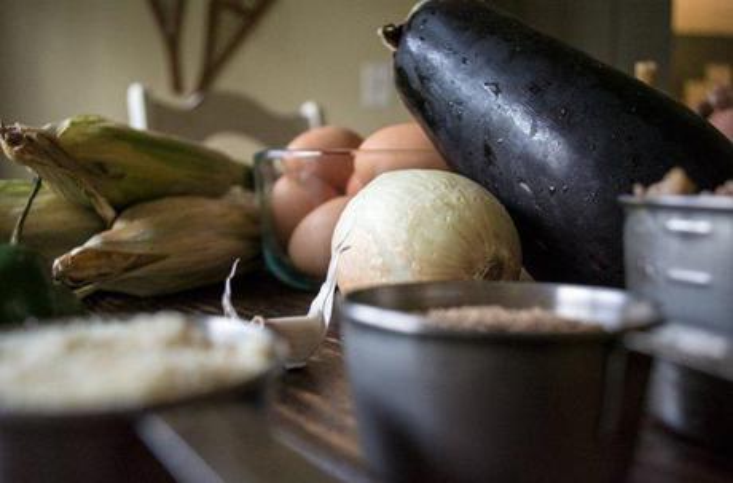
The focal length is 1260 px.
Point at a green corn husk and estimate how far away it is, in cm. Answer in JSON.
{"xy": [166, 246], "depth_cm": 74.7}
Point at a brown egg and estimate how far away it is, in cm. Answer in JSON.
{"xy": [395, 160], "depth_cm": 73.2}
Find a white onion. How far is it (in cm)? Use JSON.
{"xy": [424, 231], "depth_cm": 60.0}
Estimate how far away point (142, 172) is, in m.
0.775
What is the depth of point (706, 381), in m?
0.458
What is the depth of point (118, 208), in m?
0.770
